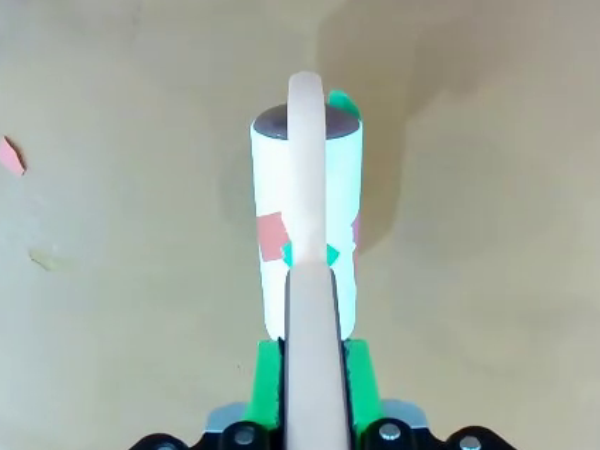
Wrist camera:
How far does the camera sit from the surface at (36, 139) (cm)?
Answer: 31.7 centimeters, roughly.
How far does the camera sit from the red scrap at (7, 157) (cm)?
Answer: 33.0 centimeters, roughly.
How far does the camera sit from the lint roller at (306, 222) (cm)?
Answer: 16.3 centimeters, roughly.
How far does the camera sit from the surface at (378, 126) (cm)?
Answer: 26.2 centimeters, roughly.
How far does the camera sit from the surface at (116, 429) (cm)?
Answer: 43.4 centimeters, roughly.
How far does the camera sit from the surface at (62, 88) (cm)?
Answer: 29.7 centimeters, roughly.
